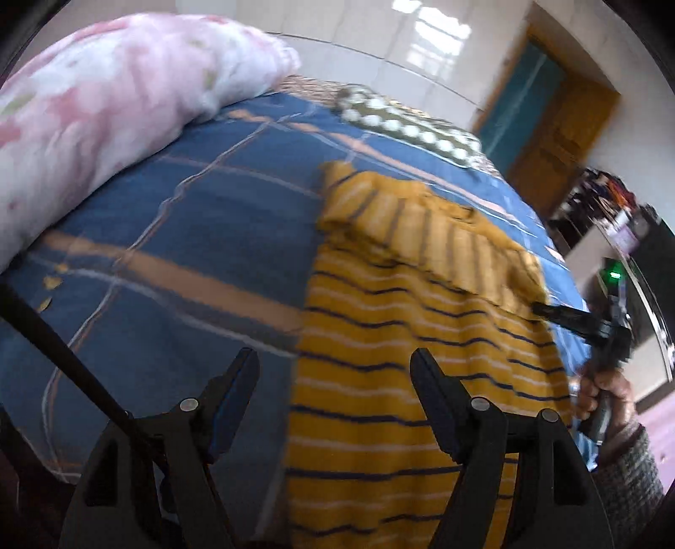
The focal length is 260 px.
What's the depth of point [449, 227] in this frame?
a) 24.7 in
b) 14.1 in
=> b
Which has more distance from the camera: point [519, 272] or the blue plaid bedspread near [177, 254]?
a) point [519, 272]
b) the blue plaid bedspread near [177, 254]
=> a
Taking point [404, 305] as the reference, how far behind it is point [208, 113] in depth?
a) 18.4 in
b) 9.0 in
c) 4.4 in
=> c
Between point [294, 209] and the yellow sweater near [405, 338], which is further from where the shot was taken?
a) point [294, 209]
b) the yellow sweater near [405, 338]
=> a
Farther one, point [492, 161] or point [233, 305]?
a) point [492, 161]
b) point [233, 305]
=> a
